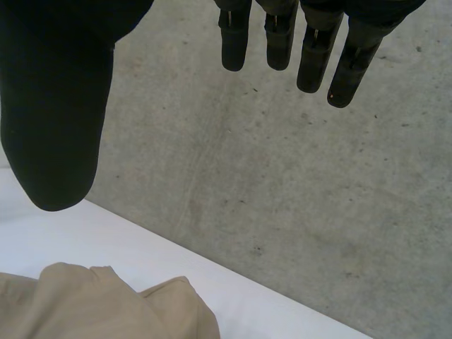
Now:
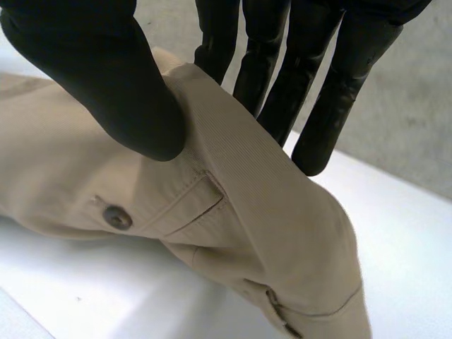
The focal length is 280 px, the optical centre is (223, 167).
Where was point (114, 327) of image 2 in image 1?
out of view
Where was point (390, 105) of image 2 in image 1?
[329, 260]
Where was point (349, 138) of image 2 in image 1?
[299, 287]
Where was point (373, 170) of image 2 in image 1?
[324, 318]
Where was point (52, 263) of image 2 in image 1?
out of view
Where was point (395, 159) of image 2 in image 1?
[340, 307]
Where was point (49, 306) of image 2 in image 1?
out of view
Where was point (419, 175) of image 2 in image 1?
[362, 321]
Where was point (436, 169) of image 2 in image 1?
[374, 316]
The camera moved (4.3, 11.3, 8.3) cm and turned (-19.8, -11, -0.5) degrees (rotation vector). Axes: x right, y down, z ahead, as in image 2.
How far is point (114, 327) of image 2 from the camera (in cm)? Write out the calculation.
Same point in image 1: out of view, so can't triangulate
Estimated depth ~ 30.2 cm
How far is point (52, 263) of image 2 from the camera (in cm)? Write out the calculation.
Same point in image 1: out of view, so can't triangulate
Estimated depth ~ 33.2 cm
